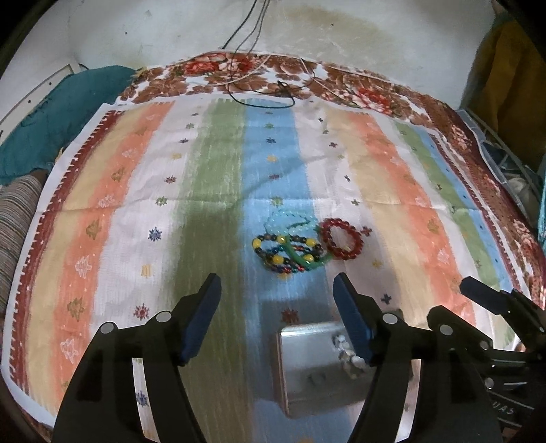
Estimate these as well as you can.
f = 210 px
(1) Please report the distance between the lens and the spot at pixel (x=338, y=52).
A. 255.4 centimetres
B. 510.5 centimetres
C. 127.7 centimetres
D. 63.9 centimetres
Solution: D.
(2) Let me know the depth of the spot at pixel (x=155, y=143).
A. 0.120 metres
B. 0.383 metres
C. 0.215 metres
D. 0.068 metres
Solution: B.
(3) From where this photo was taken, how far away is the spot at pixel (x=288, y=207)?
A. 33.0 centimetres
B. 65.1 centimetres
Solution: A.
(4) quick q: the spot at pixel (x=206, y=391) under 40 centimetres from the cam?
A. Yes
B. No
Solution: A.
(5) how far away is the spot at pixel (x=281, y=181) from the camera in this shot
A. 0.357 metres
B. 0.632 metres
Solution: A.
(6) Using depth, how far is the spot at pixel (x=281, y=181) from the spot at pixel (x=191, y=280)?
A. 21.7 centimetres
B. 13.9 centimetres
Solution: A.
